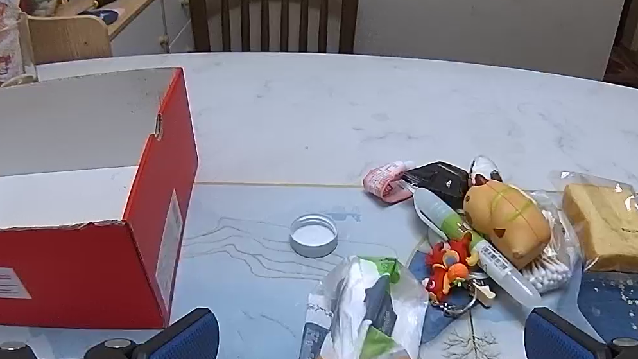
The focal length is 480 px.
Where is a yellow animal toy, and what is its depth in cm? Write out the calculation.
Position in the image: (505, 219)
Opposite edges: (489, 240), (528, 196)
Apparent span = sqrt((528 - 489)**2 + (240 - 196)**2) = 59 px
Real span ~ 4.4 cm
Depth = focal length * real span / apparent span = 480 * 4.4 / 59 = 35.8 cm
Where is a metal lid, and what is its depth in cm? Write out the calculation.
Position in the image: (314, 233)
Opposite edges: (289, 235), (337, 235)
Apparent span = 337 - 289 = 48 px
Real span ~ 4.1 cm
Depth = focal length * real span / apparent span = 480 * 4.1 / 48 = 41.0 cm
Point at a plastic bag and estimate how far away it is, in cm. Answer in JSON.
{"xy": [357, 347], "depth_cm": 26.1}
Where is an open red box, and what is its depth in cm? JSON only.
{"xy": [56, 258], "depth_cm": 25.4}
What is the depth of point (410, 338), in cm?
31.4
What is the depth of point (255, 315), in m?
0.337
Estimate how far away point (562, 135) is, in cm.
56.0
